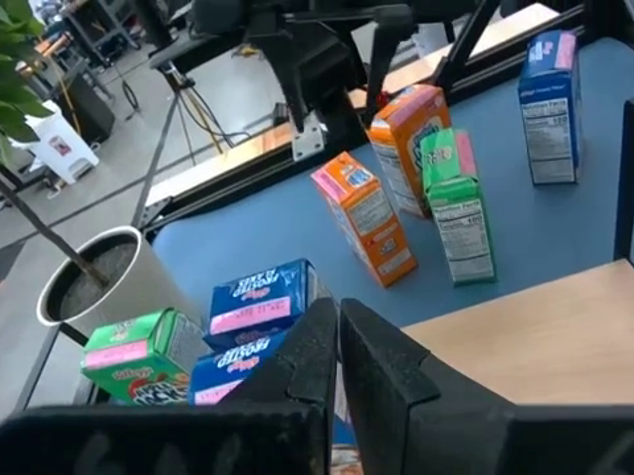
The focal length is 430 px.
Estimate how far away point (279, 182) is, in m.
0.654
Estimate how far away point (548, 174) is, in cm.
41.8
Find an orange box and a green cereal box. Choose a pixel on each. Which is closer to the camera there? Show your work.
Orange box: pixel (349, 184), depth ~ 37.0 cm
Green cereal box: pixel (451, 182), depth ~ 31.7 cm
Depths: 31.7 < 37.0
Closer: green cereal box
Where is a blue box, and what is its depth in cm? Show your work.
Location: (260, 302)
Opposite edges: (208, 322), (321, 283)
Apparent size = sqrt((321 - 208)**2 + (322 - 283)**2) = 120 px
Actual size ~ 7.4 cm
Distance = focal length * actual size / apparent size = 430 * 7.4 / 120 = 26.5 cm
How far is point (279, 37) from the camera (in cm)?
29.5
